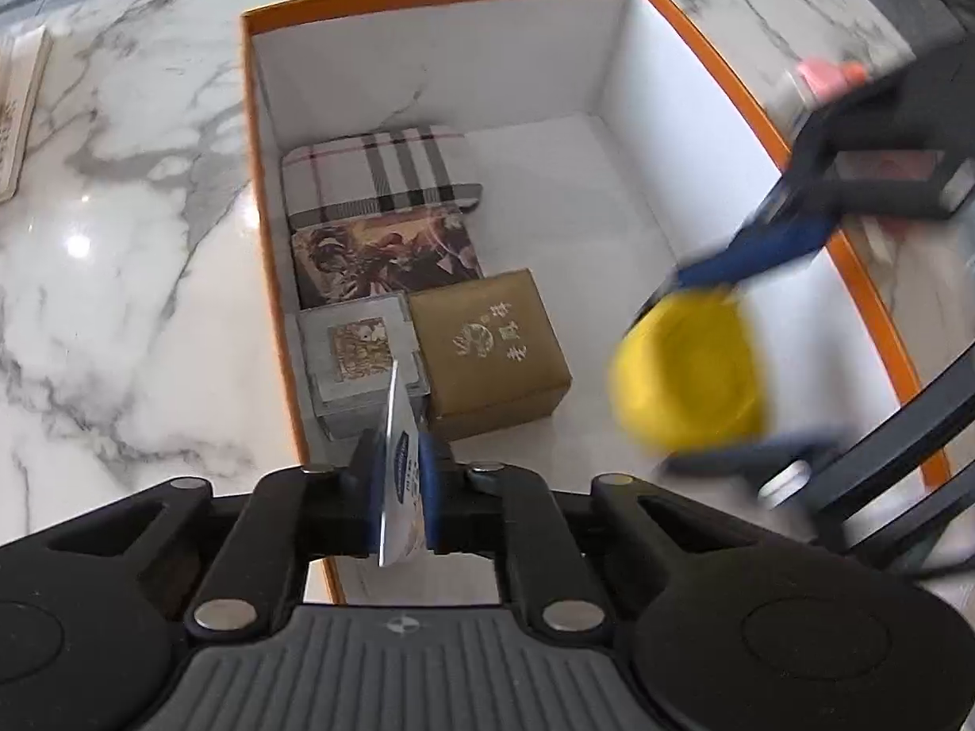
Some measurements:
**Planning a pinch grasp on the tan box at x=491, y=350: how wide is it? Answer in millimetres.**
56 millimetres

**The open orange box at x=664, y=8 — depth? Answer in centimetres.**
25.1 centimetres

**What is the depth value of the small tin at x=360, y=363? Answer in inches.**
9.1 inches

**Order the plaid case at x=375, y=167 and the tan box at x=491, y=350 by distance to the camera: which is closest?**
the tan box

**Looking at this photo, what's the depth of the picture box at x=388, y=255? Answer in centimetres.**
28.1 centimetres

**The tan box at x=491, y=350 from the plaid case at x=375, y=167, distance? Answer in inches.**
5.0 inches

